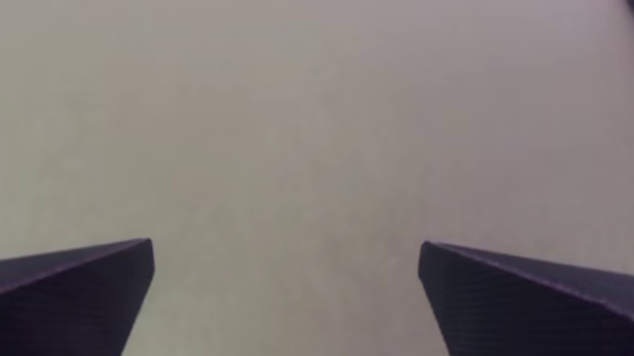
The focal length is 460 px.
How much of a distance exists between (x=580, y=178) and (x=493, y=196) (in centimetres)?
12.9

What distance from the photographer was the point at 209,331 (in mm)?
271

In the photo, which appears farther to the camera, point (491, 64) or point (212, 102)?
point (491, 64)

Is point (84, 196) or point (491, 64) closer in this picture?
point (84, 196)

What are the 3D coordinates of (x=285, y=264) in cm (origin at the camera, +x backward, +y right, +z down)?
(-29.6, -2.0, 5.7)

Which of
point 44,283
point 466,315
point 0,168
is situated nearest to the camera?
point 44,283

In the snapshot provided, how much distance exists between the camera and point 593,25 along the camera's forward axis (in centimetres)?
47.8

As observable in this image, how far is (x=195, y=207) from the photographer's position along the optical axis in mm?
283

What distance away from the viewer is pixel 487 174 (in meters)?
0.366

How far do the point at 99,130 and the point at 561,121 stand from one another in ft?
1.366

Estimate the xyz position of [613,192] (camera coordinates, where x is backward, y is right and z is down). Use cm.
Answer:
(-42.6, 32.6, 2.3)

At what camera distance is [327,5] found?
1.134 ft

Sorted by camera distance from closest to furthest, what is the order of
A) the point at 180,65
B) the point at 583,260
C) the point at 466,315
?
the point at 466,315
the point at 180,65
the point at 583,260

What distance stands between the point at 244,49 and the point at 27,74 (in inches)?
6.17

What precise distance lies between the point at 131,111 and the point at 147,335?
0.475 feet

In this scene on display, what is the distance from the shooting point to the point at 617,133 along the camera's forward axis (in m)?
0.449

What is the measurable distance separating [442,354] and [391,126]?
0.179 m

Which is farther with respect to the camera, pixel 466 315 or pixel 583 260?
pixel 583 260

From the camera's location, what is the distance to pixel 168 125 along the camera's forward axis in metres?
0.287

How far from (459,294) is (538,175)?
34.0 cm

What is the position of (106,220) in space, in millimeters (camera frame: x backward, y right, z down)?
(-263, -130, 28)

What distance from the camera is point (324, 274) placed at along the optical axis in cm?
30.3

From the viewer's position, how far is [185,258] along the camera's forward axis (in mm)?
275
